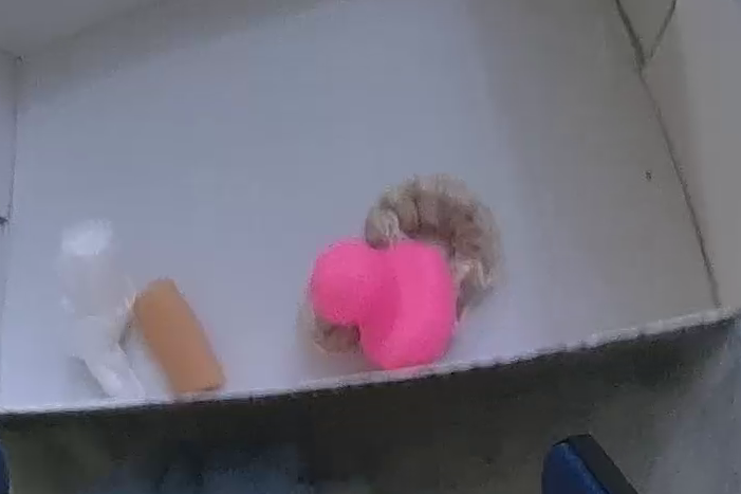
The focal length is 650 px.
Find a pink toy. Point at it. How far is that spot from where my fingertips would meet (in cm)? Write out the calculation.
Where the fingertips would meet: at (283, 436), depth ≈ 12.9 cm
Pink toy: at (396, 290), depth ≈ 20.7 cm
Forward = object depth - fingertip depth = 20.7 - 12.9 = 7.8 cm
Right of the fingertips ≈ 3.7 cm
Down from the fingertips ≈ -2.6 cm
Total distance = sqrt(forward^2 + right^2 + down^2) = sqrt(7.8^2 + 3.7^2 + (-2.6)^2) = 9.0 cm
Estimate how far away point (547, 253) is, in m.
0.229
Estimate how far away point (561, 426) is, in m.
0.203
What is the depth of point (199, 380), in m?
0.257
